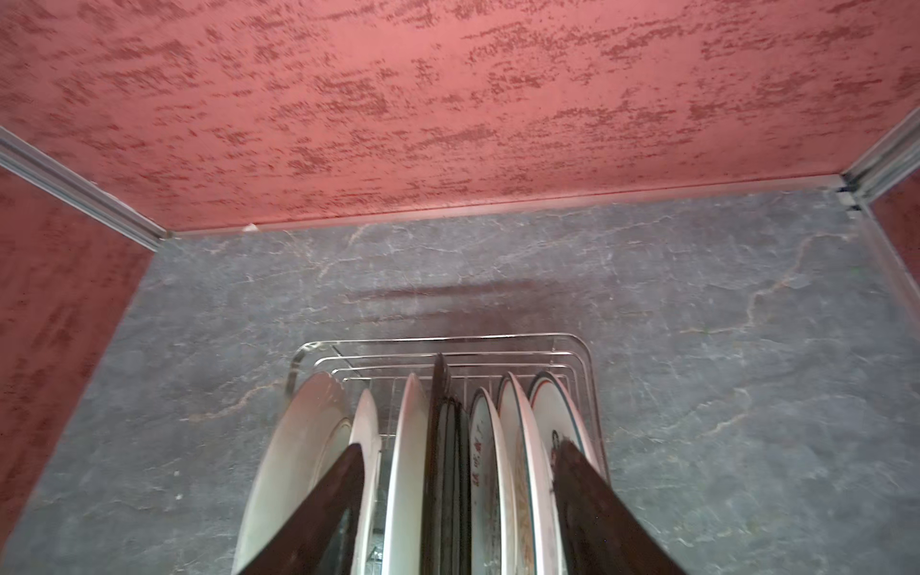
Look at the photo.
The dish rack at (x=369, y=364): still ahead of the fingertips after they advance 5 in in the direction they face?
yes
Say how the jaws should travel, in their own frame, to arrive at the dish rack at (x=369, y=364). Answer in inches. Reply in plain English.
The fingertips will meet the dish rack at (x=369, y=364) after a gripper-frame move of 4.5 in left, 8.3 in down and 11.4 in forward.
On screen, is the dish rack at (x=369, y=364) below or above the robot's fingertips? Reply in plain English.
In the frame, the dish rack at (x=369, y=364) is above the robot's fingertips.
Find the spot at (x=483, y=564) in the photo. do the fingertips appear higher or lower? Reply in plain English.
In the photo, the fingertips appear higher than the spot at (x=483, y=564).
